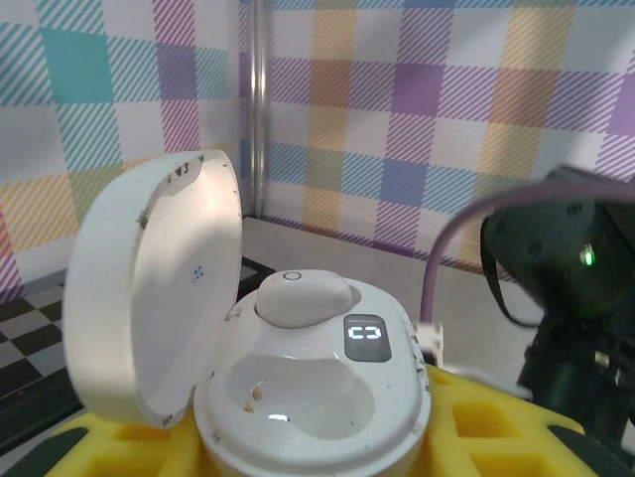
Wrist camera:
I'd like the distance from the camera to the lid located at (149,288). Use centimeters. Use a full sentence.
The depth of the lid located at (149,288) is 6.3cm.
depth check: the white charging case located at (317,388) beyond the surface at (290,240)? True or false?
false
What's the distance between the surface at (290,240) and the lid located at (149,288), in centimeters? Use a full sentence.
The distance from the surface at (290,240) to the lid located at (149,288) is 71.1cm.
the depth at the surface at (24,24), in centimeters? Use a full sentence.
The estimated depth of the surface at (24,24) from the camera is 44.7cm.
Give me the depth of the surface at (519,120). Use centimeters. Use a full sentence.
The surface at (519,120) has a depth from the camera of 65.6cm.
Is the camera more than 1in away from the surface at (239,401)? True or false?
true
